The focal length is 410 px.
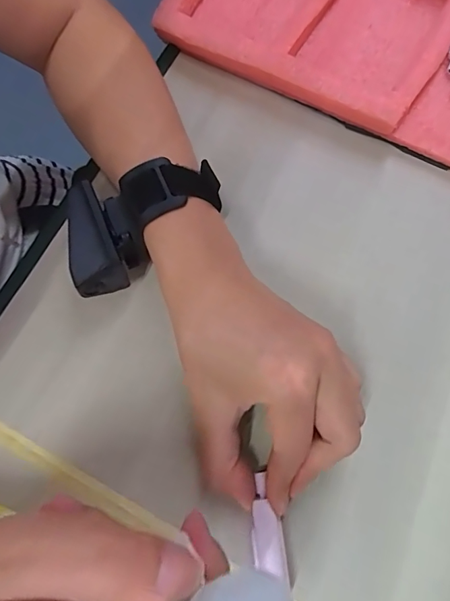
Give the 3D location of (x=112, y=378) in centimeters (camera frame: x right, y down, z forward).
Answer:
(-6.5, 4.1, 28.6)

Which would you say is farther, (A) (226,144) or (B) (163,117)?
(A) (226,144)

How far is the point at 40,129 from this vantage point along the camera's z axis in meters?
0.484

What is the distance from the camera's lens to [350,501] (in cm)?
25.3

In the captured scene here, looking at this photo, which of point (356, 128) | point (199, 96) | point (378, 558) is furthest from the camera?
point (199, 96)

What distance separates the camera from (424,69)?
0.247 m

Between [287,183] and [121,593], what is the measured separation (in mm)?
218

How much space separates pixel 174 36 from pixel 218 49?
4.2 cm

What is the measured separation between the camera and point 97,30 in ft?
0.823

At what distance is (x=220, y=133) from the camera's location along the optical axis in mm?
289

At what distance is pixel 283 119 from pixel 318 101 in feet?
0.109

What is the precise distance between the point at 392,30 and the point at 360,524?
12.94 inches

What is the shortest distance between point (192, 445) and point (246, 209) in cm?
14.6

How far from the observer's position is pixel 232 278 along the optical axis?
23.1cm

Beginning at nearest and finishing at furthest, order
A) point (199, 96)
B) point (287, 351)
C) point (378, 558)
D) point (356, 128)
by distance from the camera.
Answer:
1. point (287, 351)
2. point (378, 558)
3. point (356, 128)
4. point (199, 96)

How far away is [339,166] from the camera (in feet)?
0.894

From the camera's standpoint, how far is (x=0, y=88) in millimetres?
460

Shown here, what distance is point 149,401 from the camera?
0.281m

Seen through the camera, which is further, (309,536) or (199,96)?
(199,96)

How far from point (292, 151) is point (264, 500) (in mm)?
213

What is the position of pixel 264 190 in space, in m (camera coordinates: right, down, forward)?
(0.028, -0.079, 0.279)

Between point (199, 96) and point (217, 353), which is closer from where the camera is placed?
point (217, 353)

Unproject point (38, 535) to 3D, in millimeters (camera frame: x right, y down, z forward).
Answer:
(-62, 76, 181)
